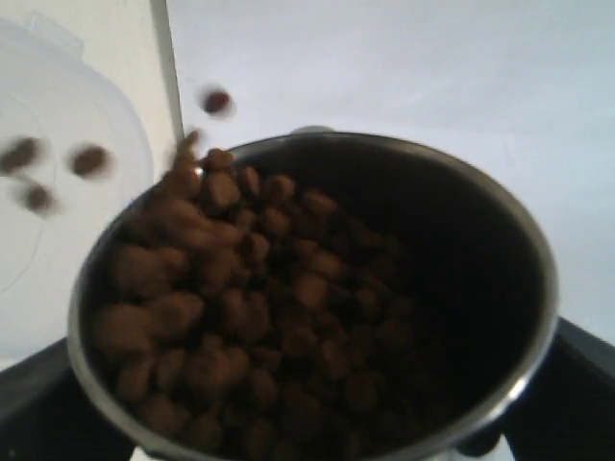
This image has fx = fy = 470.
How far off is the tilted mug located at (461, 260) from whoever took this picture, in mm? 104 millimeters, roughly.
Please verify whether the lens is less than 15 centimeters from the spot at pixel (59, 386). Yes
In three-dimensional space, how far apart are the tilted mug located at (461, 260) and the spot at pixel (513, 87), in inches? I'd say 9.6 inches.
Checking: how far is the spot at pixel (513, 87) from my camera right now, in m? 0.308 meters from the camera.
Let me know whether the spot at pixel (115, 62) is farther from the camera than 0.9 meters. No
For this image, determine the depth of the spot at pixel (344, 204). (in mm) It's about 119 millimeters away.
